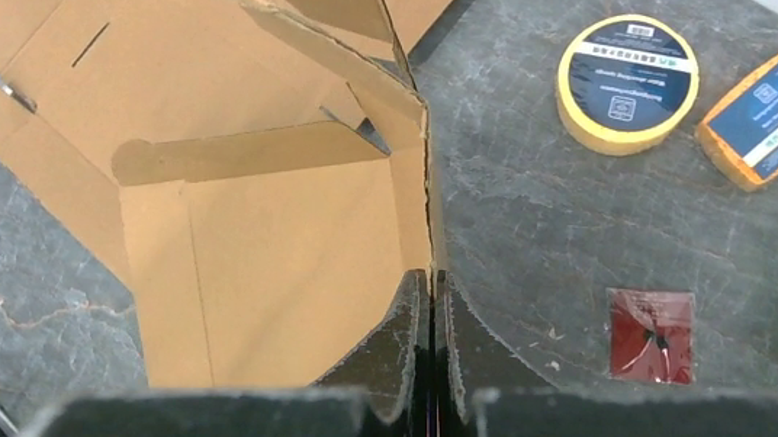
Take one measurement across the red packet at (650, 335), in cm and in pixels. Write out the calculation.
Actual span ≈ 5.9 cm
Opposite edges: (612, 335), (690, 337)
Apparent span = √((690 - 612)² + (337 - 335)²) = 78 px
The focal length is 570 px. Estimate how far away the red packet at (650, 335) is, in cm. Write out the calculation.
Distance from the camera = focal length · actual span / apparent span = 570 · 5.9 / 78 = 43.1 cm
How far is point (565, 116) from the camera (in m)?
0.466
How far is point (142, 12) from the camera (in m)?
0.583
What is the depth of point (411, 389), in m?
0.077
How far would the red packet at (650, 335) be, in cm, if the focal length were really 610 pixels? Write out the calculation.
Distance from the camera = focal length · actual span / apparent span = 610 · 5.9 / 78 = 46.1 cm
